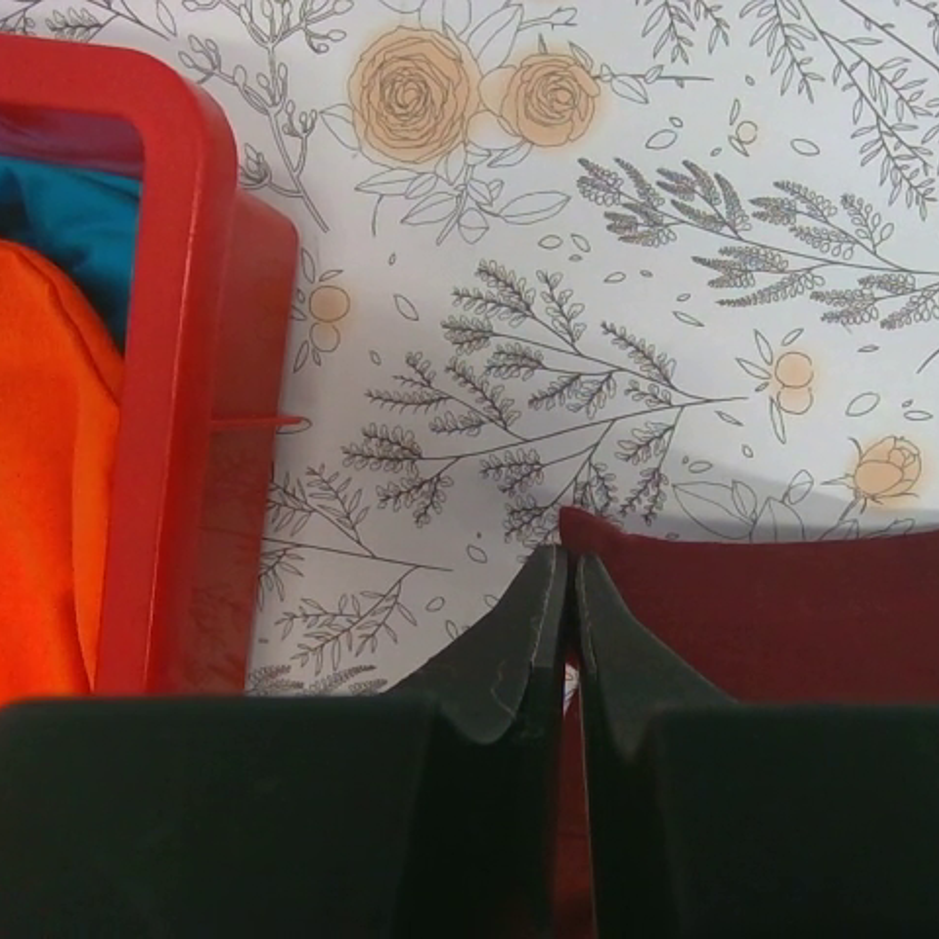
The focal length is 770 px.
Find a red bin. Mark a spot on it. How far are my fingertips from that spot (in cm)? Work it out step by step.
Where the fingertips would meet: pixel (566, 569), depth ≈ 14.9 cm
Red bin: pixel (51, 102), depth ≈ 15.3 cm
Forward = object depth − fingertip depth = 15.3 − 14.9 = 0.4 cm
Right of the fingertips ≈ -10.4 cm
Down from the fingertips ≈ -9.4 cm
Straight-line distance = √(forward² + right² + down²) = √(0.4² + (-10.4)² + (-9.4)²) = 14.0 cm
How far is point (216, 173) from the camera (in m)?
0.155
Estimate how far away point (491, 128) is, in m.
0.220
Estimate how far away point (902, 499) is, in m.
0.215
